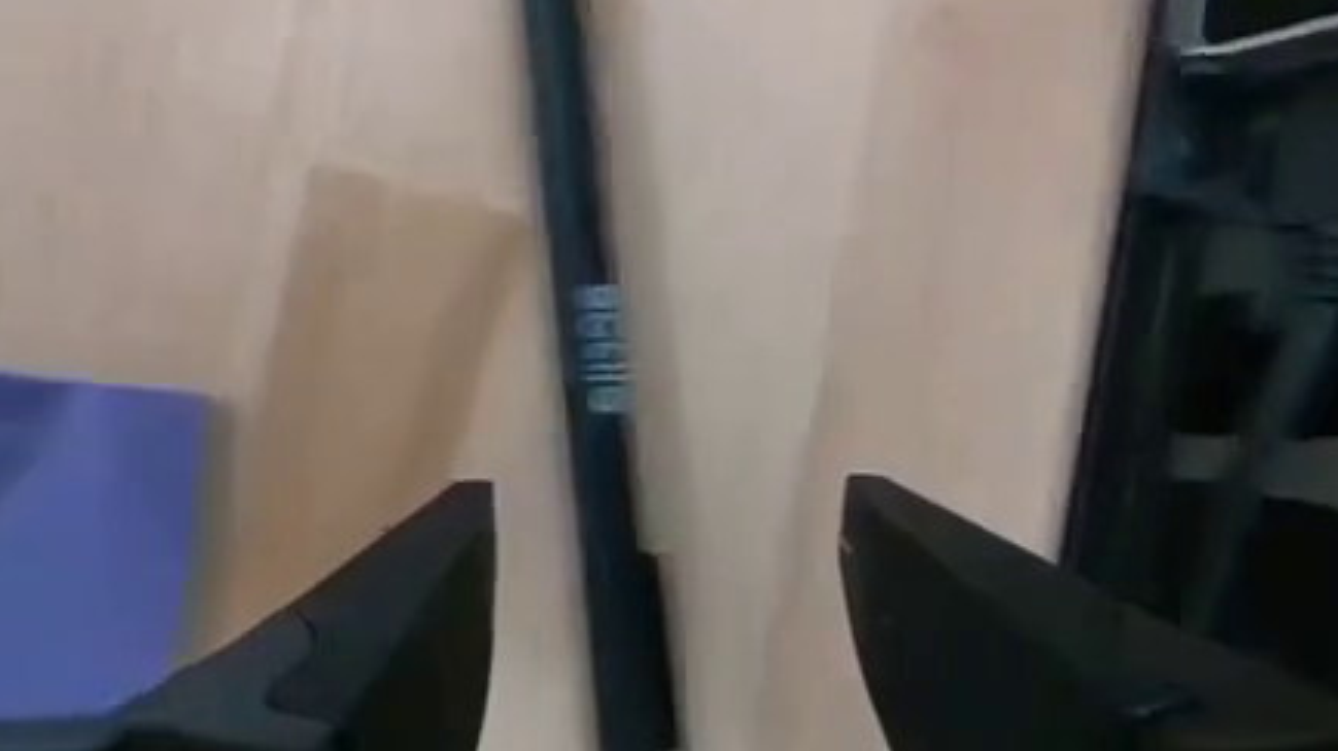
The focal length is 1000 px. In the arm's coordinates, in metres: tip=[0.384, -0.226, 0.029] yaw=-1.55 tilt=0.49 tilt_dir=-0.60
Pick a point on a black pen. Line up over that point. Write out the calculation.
Black pen: at (619, 567)
Spot straight below the gripper: (594, 499)
Error right in the image ≈ 0.004 m
Error up in the image ≈ -0.010 m
Image right, in the arm's axes = (cos(yaw), sin(yaw)) = (cos(-1.55), sin(-1.55)) = (0.021, -1.000)
Image up, in the arm's axes = (-sin(yaw), cos(yaw)) = (1.000, 0.021)
Move = error right × image right + error up × image up = 0.004 × (0.021, -1.000) + (-0.010) × (1.000, 0.021) = (-0.010, -0.004) m
Goal = tip + move = (0.384, -0.226) + (-0.010, -0.004) = (0.374, -0.230) m
Length of the move = √((-0.010)² + (-0.004)²) = 0.011 m
Lined up already (within 0.02 m)? 0.011 < 0.02, so yes
